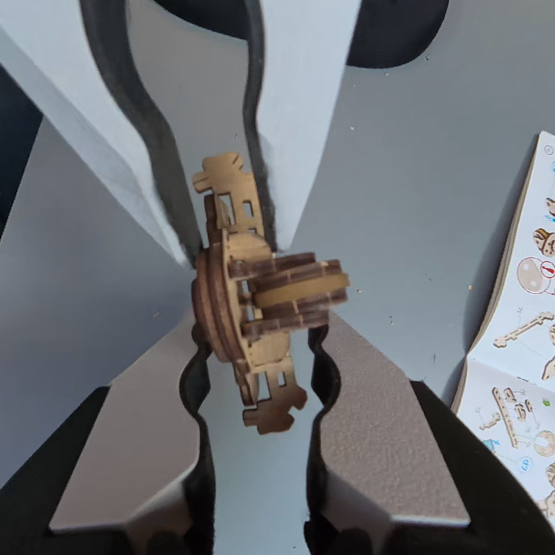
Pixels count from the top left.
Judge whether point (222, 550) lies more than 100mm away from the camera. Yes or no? yes
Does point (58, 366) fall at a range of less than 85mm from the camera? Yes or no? no
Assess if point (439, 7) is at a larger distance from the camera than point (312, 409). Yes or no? yes
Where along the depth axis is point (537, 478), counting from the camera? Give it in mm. 200mm
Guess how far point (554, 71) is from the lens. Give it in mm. 267mm
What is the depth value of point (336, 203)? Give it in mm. 225mm
